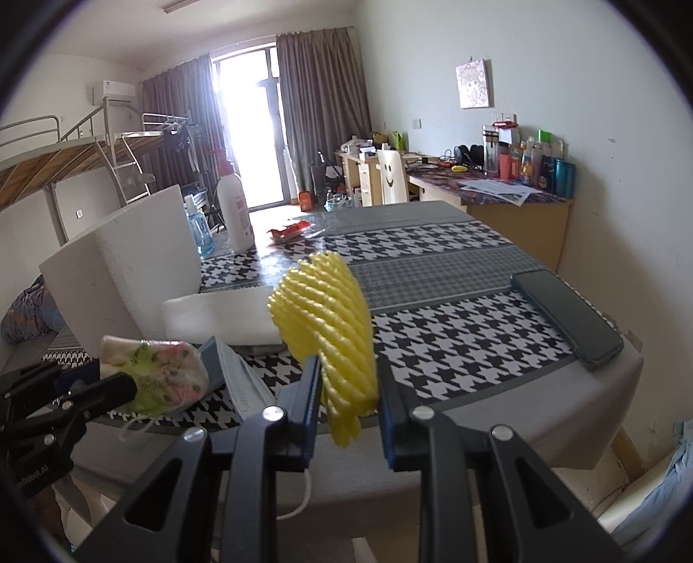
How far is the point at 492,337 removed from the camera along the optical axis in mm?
226

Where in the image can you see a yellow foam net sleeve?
[328,328]

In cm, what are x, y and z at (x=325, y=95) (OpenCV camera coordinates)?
(-29.9, -277.9, 293.5)

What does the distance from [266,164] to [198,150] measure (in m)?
1.063

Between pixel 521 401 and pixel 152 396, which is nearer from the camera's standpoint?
pixel 152 396

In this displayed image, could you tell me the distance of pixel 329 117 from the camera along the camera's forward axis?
10.228 ft

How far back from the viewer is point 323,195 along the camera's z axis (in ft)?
10.691

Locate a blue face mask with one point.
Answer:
(236,376)

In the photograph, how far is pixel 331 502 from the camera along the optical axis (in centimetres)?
12.6

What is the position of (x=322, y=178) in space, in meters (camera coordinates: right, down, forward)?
(-0.316, -1.478, 3.139)

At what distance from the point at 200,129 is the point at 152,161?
955 mm

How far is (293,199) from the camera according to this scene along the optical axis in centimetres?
376.2

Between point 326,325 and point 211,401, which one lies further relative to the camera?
point 211,401

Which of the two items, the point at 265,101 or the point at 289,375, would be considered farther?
the point at 265,101

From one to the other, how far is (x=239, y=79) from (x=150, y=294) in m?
4.200

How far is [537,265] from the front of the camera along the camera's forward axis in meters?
0.324

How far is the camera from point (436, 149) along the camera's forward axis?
1.733 m

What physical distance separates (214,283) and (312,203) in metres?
3.270

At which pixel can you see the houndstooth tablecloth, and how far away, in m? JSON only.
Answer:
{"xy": [455, 328], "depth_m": 0.243}

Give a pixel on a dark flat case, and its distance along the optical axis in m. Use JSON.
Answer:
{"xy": [568, 315], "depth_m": 0.210}

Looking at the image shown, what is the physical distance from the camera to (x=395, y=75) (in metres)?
1.946
